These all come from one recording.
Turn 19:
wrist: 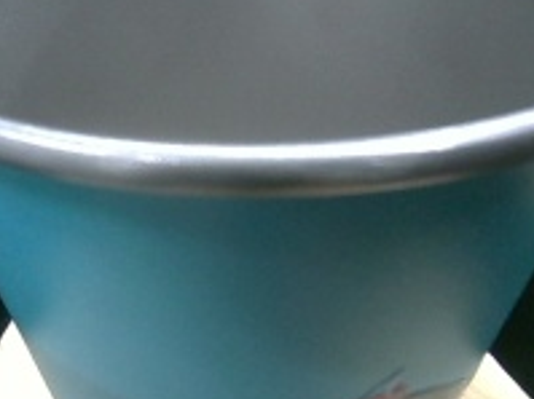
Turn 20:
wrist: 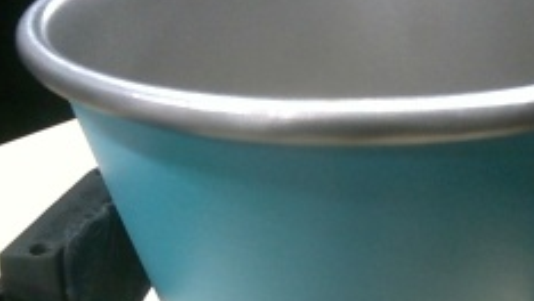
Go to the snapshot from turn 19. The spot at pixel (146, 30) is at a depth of 94 mm.
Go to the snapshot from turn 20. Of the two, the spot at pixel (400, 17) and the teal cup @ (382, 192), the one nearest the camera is the teal cup @ (382, 192).
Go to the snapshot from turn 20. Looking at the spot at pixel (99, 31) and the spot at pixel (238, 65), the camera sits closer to the spot at pixel (99, 31).
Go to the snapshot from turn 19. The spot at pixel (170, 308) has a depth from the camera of 47 mm.
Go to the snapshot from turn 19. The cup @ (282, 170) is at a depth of 37 mm.
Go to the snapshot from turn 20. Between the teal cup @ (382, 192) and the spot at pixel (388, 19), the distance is 76 mm.
